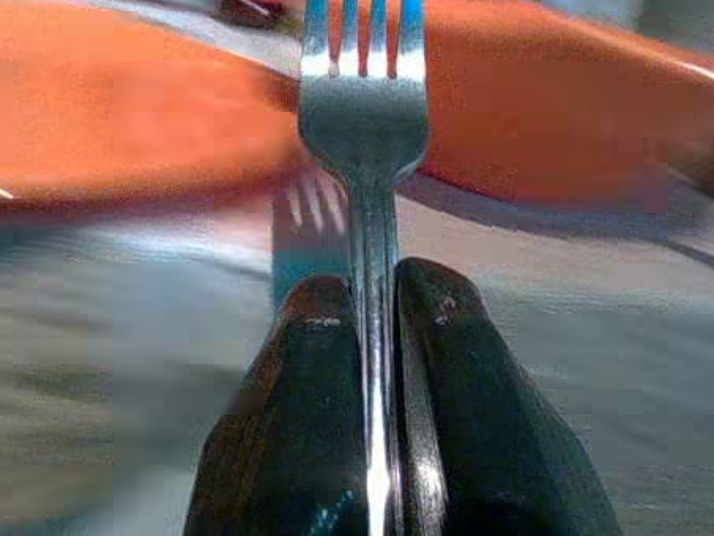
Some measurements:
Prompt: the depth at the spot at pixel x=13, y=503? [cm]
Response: 16.8 centimetres

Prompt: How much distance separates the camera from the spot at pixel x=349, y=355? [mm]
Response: 75 millimetres

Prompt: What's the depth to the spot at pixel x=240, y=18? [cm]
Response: 47.6 centimetres

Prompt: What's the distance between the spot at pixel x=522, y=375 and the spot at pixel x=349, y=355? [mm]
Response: 19 millimetres

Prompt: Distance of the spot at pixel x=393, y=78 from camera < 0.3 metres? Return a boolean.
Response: True

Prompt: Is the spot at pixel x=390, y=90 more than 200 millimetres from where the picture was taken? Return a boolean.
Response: False

